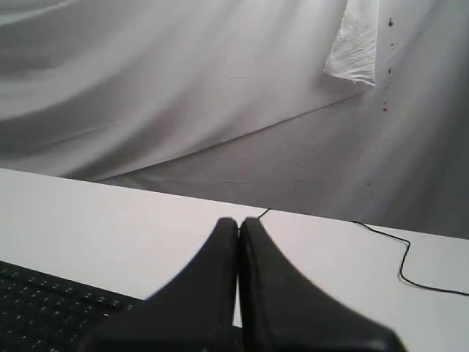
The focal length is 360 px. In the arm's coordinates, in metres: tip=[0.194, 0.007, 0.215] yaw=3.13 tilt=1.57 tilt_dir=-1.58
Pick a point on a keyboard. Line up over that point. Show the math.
Keyboard: pixel (51, 308)
Spot straight below the gripper: below the image
Error right in the image ≈ -0.197 m
Error up in the image ≈ 0.226 m
Image right, in the arm's axes = (cos(yaw), sin(yaw)) = (cos(3.13), sin(3.13)) = (-1.000, 0.012)
Image up, in the arm's axes = (-sin(yaw), cos(yaw)) = (-0.012, -1.000)
Move = error right · image right + error up · image up = -0.197 · (-1.000, 0.012) + 0.226 · (-0.012, -1.000) = (0.194, -0.228) m
New position = tip + move = (0.194, 0.007) + (0.194, -0.228) = (0.388, -0.221) m
Length of the move = √(0.194² + (-0.228)²) = 0.299 m
Lined up before the move (within 0.02 m)? 0.299 ≥ 0.02, so no
